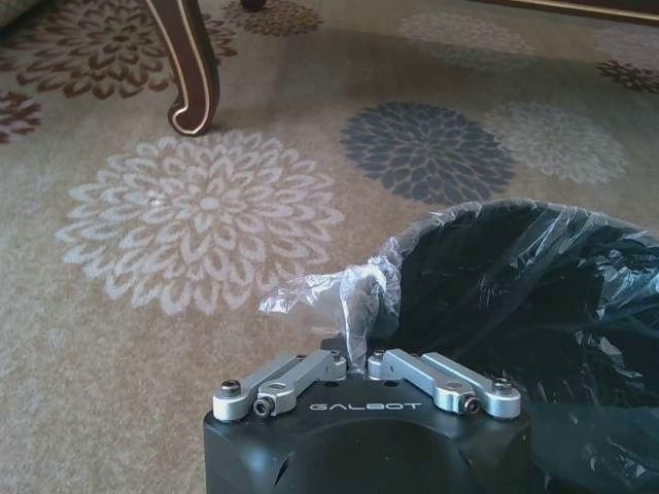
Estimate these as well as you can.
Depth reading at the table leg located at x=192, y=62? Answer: about 70.6 centimeters
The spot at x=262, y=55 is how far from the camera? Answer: about 108.2 centimeters
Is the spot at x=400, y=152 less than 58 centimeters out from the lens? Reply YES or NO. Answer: NO
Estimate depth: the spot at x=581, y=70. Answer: about 125.4 centimeters
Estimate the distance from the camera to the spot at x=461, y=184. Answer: about 81.1 centimeters
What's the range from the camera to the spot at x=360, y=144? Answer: about 86.3 centimeters
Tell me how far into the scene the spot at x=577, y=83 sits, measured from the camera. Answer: about 118.8 centimeters
